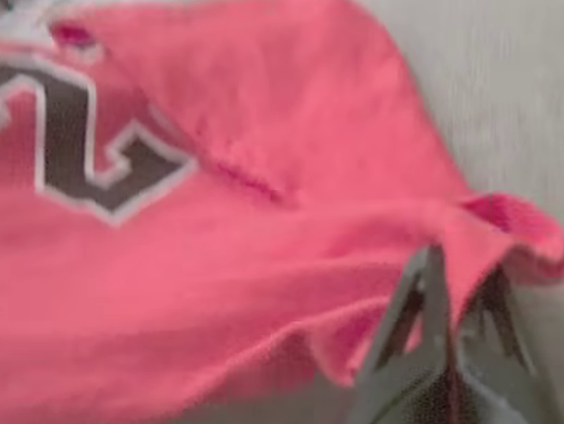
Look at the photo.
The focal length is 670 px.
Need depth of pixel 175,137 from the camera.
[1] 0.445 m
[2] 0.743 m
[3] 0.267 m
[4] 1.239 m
3
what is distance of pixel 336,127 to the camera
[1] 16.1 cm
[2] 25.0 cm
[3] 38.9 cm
2
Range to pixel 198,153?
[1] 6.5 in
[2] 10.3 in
2
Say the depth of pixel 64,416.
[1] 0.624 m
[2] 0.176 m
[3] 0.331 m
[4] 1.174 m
2
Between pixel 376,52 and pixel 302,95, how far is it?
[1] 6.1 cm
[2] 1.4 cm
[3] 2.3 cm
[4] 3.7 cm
4
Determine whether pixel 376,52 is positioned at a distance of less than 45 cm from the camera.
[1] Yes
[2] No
1
